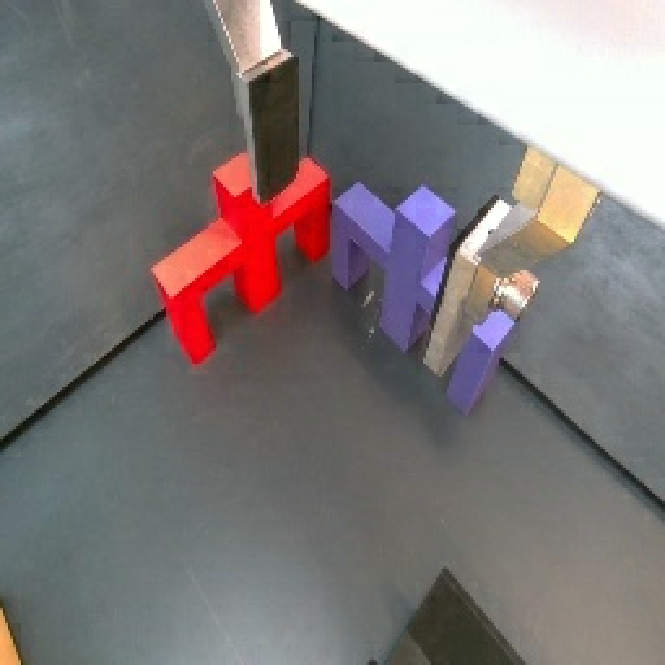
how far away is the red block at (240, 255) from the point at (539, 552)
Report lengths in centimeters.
27.3 centimetres.
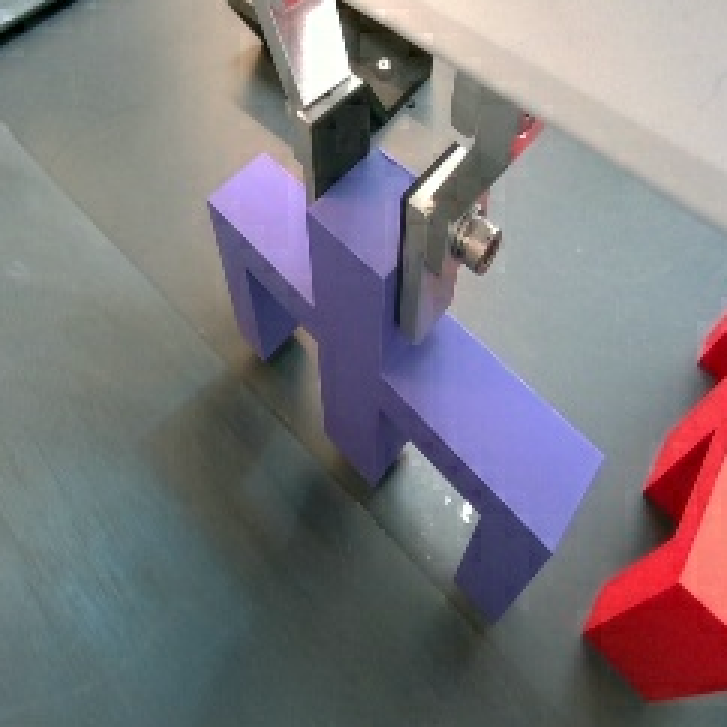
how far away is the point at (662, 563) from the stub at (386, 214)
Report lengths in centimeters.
12.8 centimetres.
